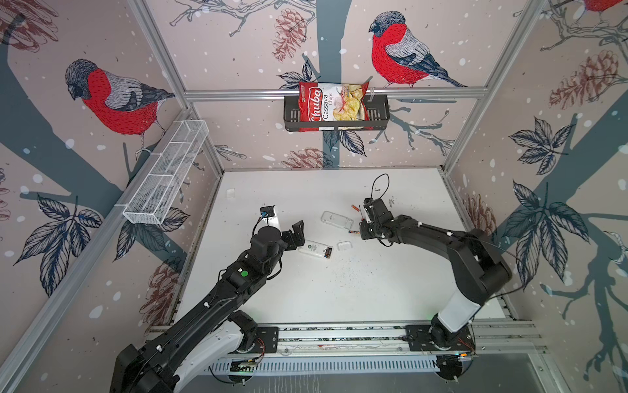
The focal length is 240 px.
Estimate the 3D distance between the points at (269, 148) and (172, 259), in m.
0.630
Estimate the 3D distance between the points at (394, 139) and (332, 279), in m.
0.717
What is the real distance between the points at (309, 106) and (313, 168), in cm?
44.6
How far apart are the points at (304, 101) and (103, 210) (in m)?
0.692
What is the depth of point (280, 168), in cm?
127.2
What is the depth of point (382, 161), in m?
1.254
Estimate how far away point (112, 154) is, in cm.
69.1
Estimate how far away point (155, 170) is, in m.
0.756
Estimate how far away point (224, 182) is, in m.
1.202
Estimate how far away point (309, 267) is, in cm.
91.2
